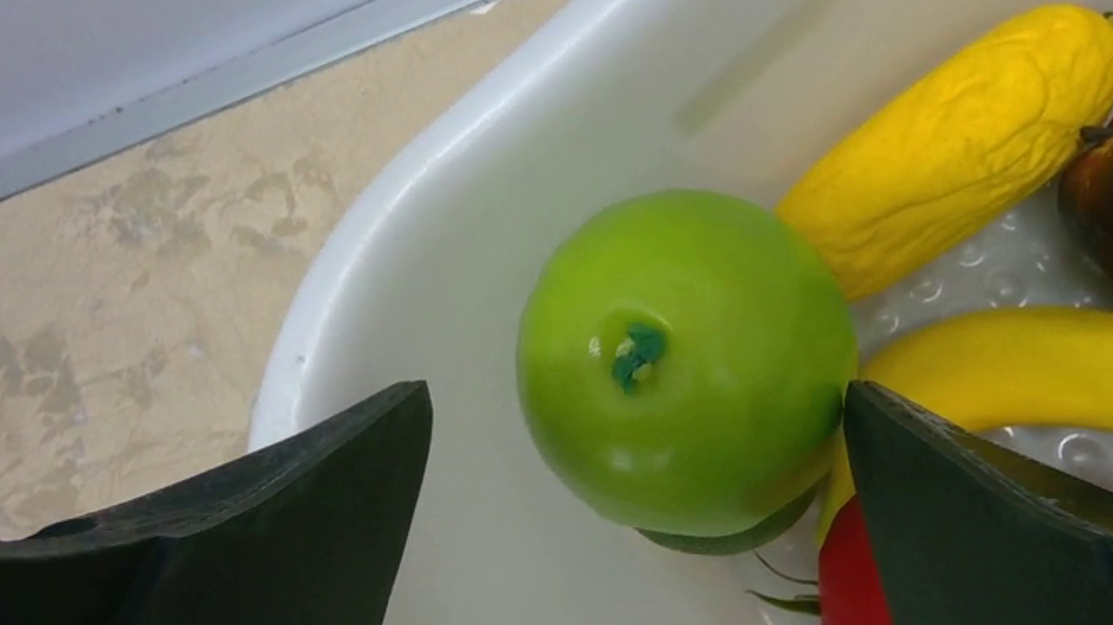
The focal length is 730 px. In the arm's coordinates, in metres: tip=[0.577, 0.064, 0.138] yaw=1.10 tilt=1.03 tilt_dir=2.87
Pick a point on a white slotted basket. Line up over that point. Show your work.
White slotted basket: pixel (473, 197)
Spot straight below the gripper: (633, 404)
Error right in the image ≈ -0.024 m
Error up in the image ≈ 0.039 m
Image right, in the arm's axes = (cos(yaw), sin(yaw)) = (cos(1.10), sin(1.10)) = (0.454, 0.891)
Image up, in the arm's axes = (-sin(yaw), cos(yaw)) = (-0.891, 0.454)
Move = error right × image right + error up × image up = -0.024 × (0.454, 0.891) + 0.039 × (-0.891, 0.454) = (-0.046, -0.004) m
Target = tip + move = (0.577, 0.064) + (-0.046, -0.004) = (0.531, 0.060) m
Distance to move = √((-0.046)² + (-0.004)²) = 0.046 m
Lined up before moving (within 0.02 m)? 0.046 ≥ 0.02, so no
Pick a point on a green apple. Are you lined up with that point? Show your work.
Green apple: pixel (688, 359)
Spot straight below the gripper: (633, 404)
Error right in the image ≈ 0.016 m
Error up in the image ≈ 0.007 m
Image right, in the arm's axes = (cos(yaw), sin(yaw)) = (cos(1.10), sin(1.10)) = (0.454, 0.891)
Image up, in the arm's axes = (-sin(yaw), cos(yaw)) = (-0.891, 0.454)
Move = error right × image right + error up × image up = 0.016 × (0.454, 0.891) + 0.007 × (-0.891, 0.454) = (0.001, 0.017) m
Target = tip + move = (0.577, 0.064) + (0.001, 0.017) = (0.578, 0.081) m
Distance to move = √(0.001² + 0.017²) = 0.017 m
Lined up (within 0.02 m)? 0.017 < 0.02, so yes
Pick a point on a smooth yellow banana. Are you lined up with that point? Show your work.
Smooth yellow banana: pixel (1095, 384)
Spot straight below the gripper: (633, 404)
Error right in the image ≈ 0.100 m
Error up in the image ≈ 0.005 m
Image right, in the arm's axes = (cos(yaw), sin(yaw)) = (cos(1.10), sin(1.10)) = (0.454, 0.891)
Image up, in the arm's axes = (-sin(yaw), cos(yaw)) = (-0.891, 0.454)
Move = error right × image right + error up × image up = 0.100 × (0.454, 0.891) + 0.005 × (-0.891, 0.454) = (0.041, 0.091) m
Target = tip + move = (0.577, 0.064) + (0.041, 0.091) = (0.618, 0.155) m
Distance to move = √(0.041² + 0.091²) = 0.100 m
Lined up (within 0.02 m)? 0.100 ≥ 0.02, so no
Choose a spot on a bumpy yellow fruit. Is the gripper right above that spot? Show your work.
Bumpy yellow fruit: pixel (967, 138)
Spot straight below the gripper: (633, 404)
Error right in the image ≈ 0.075 m
Error up in the image ≈ 0.072 m
Image right, in the arm's axes = (cos(yaw), sin(yaw)) = (cos(1.10), sin(1.10)) = (0.454, 0.891)
Image up, in the arm's axes = (-sin(yaw), cos(yaw)) = (-0.891, 0.454)
Move = error right × image right + error up × image up = 0.075 × (0.454, 0.891) + 0.072 × (-0.891, 0.454) = (-0.030, 0.100) m
Target = tip + move = (0.577, 0.064) + (-0.030, 0.100) = (0.547, 0.164) m
Distance to move = √((-0.030)² + 0.100²) = 0.104 m
Lined up (within 0.02 m)? 0.104 ≥ 0.02, so no
